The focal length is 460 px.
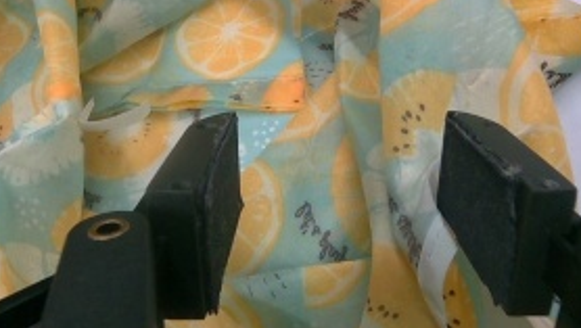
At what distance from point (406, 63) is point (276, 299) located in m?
0.074

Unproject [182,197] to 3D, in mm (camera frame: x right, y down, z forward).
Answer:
(-17, 5, 72)

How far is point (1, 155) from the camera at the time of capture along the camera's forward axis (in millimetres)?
145

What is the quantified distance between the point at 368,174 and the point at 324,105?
3.3 cm

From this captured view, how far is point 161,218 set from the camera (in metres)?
0.073

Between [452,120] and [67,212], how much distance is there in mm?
128

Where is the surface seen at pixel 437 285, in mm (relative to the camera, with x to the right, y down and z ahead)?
(27, 22, 84)

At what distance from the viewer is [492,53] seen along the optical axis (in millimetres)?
92

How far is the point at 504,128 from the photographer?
0.083 meters

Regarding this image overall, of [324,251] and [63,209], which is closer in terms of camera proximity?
[324,251]

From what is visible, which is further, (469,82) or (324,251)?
(324,251)

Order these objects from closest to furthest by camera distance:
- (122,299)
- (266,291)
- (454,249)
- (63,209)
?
(122,299)
(454,249)
(266,291)
(63,209)

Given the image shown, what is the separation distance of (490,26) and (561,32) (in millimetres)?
66

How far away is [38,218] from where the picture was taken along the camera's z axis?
14.5cm

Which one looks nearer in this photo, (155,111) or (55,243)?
(55,243)

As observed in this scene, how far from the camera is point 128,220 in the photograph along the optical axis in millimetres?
71

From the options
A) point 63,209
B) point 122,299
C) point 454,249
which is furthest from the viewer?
point 63,209

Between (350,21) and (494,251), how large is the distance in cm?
11.0

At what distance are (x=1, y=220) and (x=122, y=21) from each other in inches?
3.86

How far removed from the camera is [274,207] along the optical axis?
145 millimetres

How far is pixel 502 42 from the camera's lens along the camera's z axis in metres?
0.091

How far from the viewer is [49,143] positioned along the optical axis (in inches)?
6.20

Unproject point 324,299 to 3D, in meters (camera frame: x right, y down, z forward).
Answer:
(0.010, 0.037, 0.126)
